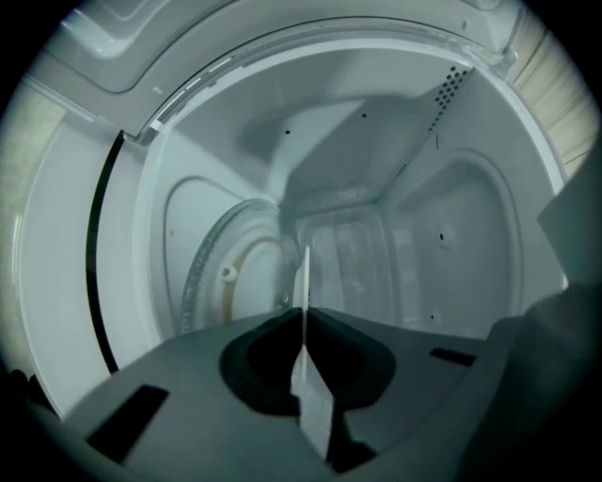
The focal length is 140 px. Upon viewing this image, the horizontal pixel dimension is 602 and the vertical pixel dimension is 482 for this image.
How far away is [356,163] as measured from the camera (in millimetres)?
131

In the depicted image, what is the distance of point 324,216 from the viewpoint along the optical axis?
0.773 ft

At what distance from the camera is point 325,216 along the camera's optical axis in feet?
0.770

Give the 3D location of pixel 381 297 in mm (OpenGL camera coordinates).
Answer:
(146, -108, -229)

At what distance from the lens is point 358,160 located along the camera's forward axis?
0.419ft

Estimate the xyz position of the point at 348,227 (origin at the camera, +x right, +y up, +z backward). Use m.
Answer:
(0.080, 0.018, -0.237)

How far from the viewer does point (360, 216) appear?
22.9 cm

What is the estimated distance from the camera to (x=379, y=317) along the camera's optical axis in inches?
8.98

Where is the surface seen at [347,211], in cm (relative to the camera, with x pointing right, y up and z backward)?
(7.6, 4.5, -22.8)

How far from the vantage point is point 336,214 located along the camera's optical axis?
23.2 cm

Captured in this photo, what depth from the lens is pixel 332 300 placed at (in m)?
0.251

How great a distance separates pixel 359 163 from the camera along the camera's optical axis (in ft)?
0.433
